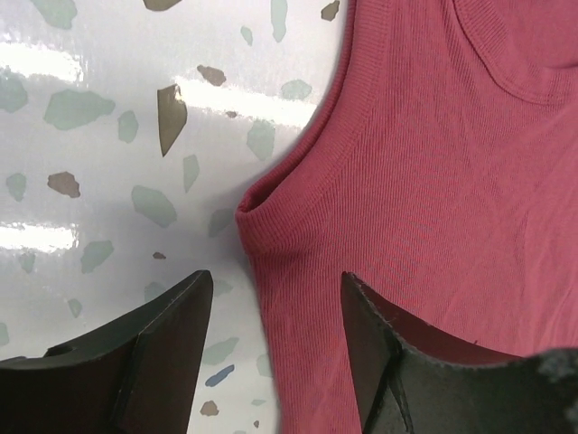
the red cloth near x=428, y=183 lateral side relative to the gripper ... Right
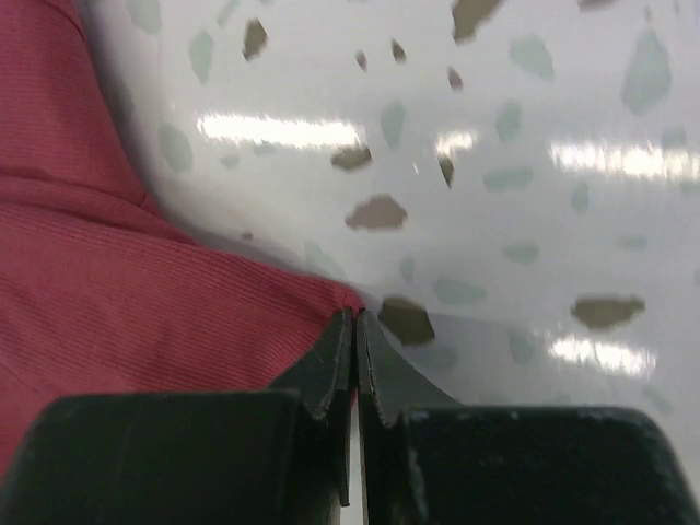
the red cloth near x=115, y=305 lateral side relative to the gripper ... Left
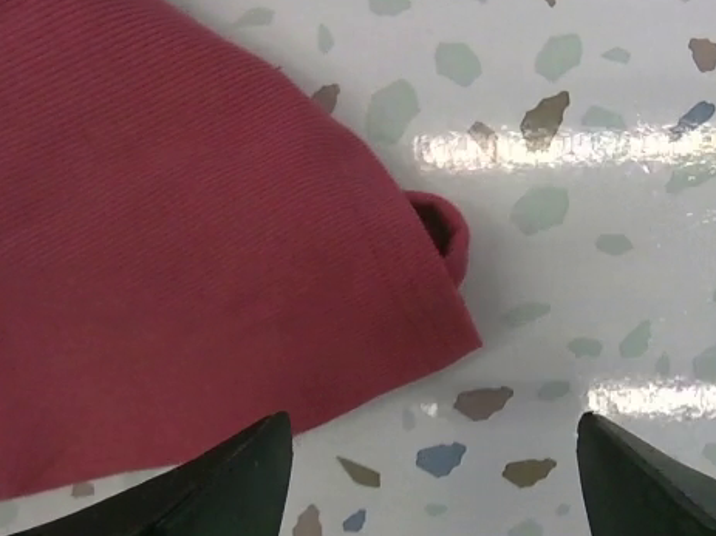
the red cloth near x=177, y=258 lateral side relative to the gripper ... Left
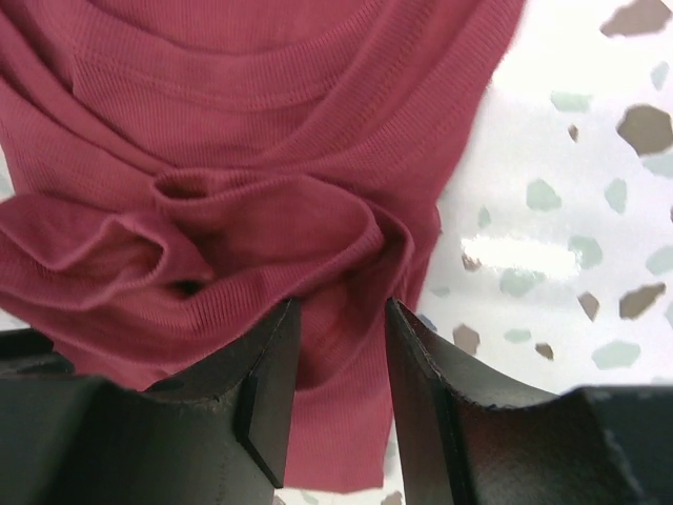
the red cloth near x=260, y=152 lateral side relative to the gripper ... Left
